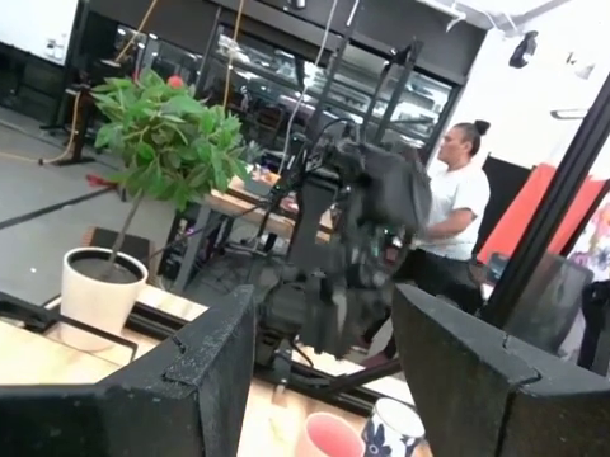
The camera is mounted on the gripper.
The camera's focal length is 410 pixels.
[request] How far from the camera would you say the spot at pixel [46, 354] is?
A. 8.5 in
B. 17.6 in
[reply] B
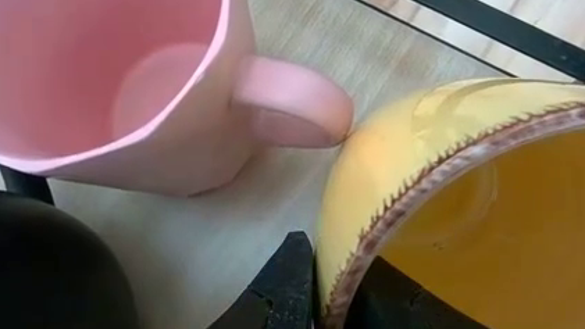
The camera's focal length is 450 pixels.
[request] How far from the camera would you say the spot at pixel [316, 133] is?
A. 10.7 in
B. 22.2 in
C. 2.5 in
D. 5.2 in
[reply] D
